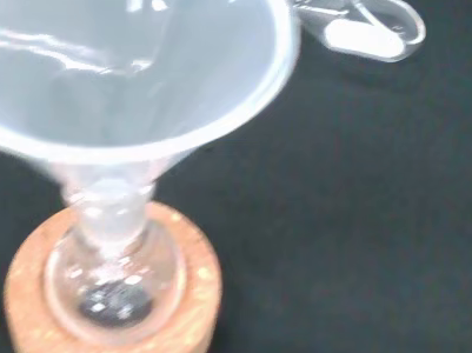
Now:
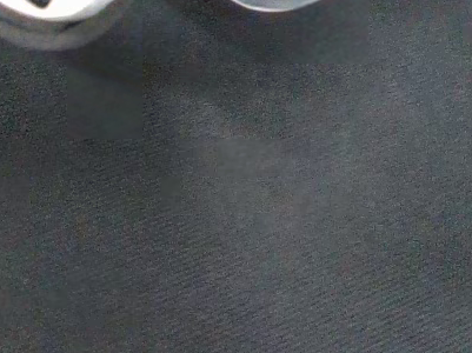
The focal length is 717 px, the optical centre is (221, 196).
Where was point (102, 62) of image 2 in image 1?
[336, 98]
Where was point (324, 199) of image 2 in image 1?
[415, 136]
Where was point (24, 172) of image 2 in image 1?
[318, 129]
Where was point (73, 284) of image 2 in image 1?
[339, 158]
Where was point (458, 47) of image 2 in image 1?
[460, 89]
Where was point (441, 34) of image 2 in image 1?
[453, 85]
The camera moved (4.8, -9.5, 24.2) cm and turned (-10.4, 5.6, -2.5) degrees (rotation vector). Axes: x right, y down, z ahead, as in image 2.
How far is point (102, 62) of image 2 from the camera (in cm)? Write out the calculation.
In image 1: (336, 98)
Lens distortion: small
Without the rotation = (336, 98) rotated by (10.4, -5.6, 2.5) degrees = (275, -34)
Shift in x = 275 - 102 = 173 px
Pixels from centre = 275 - 221 = 54 px
Depth = (focal length × move right - pixels from centre × move ahead) / shift = (717 × 4.8 - 54 × 24.2) / 173 = (3441.6 - 1306.8) / 173 = 2134.8 / 173 = 12.3 cm
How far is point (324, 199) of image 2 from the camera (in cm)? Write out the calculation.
In image 1: (415, 136)
Lens distortion: small
Without the rotation = (415, 136) rotated by (10.4, -5.6, 2.5) degrees = (351, 11)
Shift in y = 11 - 199 = -188 px
Pixels from centre = 11 - 196 = -185 px
Depth = (focal length × move down - pixels from centre × move ahead) / shift = (717 × (-9.5) - (-185) × 24.2) / (-188) = (-6811.5 - (-4477)) / (-188) = -2334.5 / (-188) = 12.4 cm
